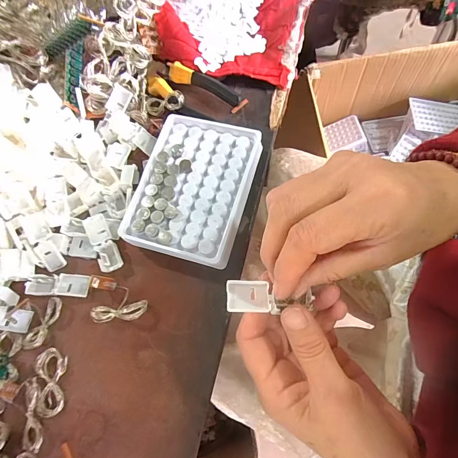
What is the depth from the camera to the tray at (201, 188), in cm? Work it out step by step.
Opposite edges: (214, 121), (173, 256)
Actual size parallel to the image plane ≈ 13.1 cm
Apparent size = √((214 - 173)² + (256 - 121)²) = 141 px
Focal length ≈ 330 px
Distance from the camera = focal length · actual size / apparent size = 330 · 13.1 / 141 = 30.7 cm
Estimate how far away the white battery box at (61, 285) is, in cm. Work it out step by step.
Opposite edges: (24, 283), (90, 286)
Actual size parallel to the image plane ≈ 6.0 cm
Apparent size = √((90 - 24)² + (286 - 283)²) = 66 px
Distance from the camera = focal length · actual size / apparent size = 330 · 6.0 / 66 = 30.0 cm
